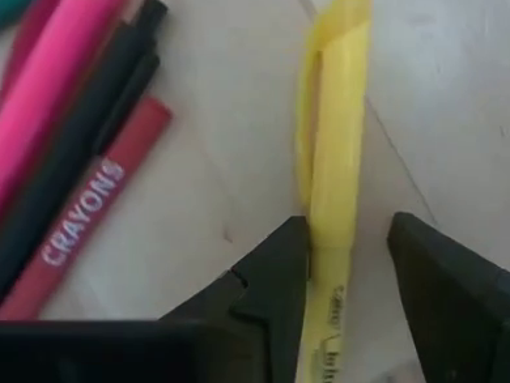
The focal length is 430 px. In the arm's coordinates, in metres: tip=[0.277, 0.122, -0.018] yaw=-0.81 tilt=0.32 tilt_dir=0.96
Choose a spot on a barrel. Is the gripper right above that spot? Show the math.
Barrel: pixel (324, 256)
Where the gripper would land: (353, 232)
Offset right in the image ≈ -0.006 m
Offset up in the image ≈ -0.005 m
Image right, in the arm's axes = (cos(yaw), sin(yaw)) = (cos(-0.81), sin(-0.81)) = (0.689, -0.724)
Image up, in the arm's axes = (-sin(yaw), cos(yaw)) = (0.724, 0.689)
Move = offset right × image right + offset up × image up = -0.006 × (0.689, -0.724) + (-0.005) × (0.724, 0.689) = (-0.008, 0.001) m
Target = tip + move = (0.277, 0.122) + (-0.008, 0.001) = (0.269, 0.123) m
Length of the move = √((-0.008)² + 0.001²) = 0.008 m
Lined up (within 0.02 m)? 0.008 < 0.02, so yes
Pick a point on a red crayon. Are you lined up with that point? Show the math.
Red crayon: pixel (89, 217)
Where the gripper would land: (353, 232)
Offset right in the image ≈ -0.068 m
Offset up in the image ≈ 0.003 m
Image right, in the arm's axes = (cos(yaw), sin(yaw)) = (cos(-0.81), sin(-0.81)) = (0.689, -0.724)
Image up, in the arm's axes = (-sin(yaw), cos(yaw)) = (0.724, 0.689)
Move = offset right × image right + offset up × image up = -0.068 × (0.689, -0.724) + 0.003 × (0.724, 0.689) = (-0.045, 0.051) m
Target = tip + move = (0.277, 0.122) + (-0.045, 0.051) = (0.232, 0.173) m
Length of the move = √((-0.045)² + 0.051²) = 0.068 m
Lined up (within 0.02 m)? 0.068 ≥ 0.02, so no
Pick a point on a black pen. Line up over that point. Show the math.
Black pen: pixel (89, 145)
Where the gripper would land: (353, 232)
Offset right in the image ≈ -0.068 m
Offset up in the image ≈ 0.021 m
Image right, in the arm's axes = (cos(yaw), sin(yaw)) = (cos(-0.81), sin(-0.81)) = (0.689, -0.724)
Image up, in the arm's axes = (-sin(yaw), cos(yaw)) = (0.724, 0.689)
Move = offset right × image right + offset up × image up = -0.068 × (0.689, -0.724) + 0.021 × (0.724, 0.689) = (-0.032, 0.064) m
Target = tip + move = (0.277, 0.122) + (-0.032, 0.064) = (0.245, 0.186) m
Length of the move = √((-0.032)² + 0.064²) = 0.072 m
Lined up before moving (within 0.02 m)? 0.072 ≥ 0.02, so no
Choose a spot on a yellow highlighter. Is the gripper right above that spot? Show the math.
Yellow highlighter: pixel (331, 119)
Where the gripper would land: (353, 232)
Offset right in the image ≈ -0.006 m
Offset up in the image ≈ 0.029 m
Image right, in the arm's axes = (cos(yaw), sin(yaw)) = (cos(-0.81), sin(-0.81)) = (0.689, -0.724)
Image up, in the arm's axes = (-sin(yaw), cos(yaw)) = (0.724, 0.689)
Move = offset right × image right + offset up × image up = -0.006 × (0.689, -0.724) + 0.029 × (0.724, 0.689) = (0.017, 0.024) m
Target = tip + move = (0.277, 0.122) + (0.017, 0.024) = (0.294, 0.146) m
Length of the move = √(0.017² + 0.024²) = 0.029 m
Lined up (within 0.02 m)? 0.029 ≥ 0.02, so no
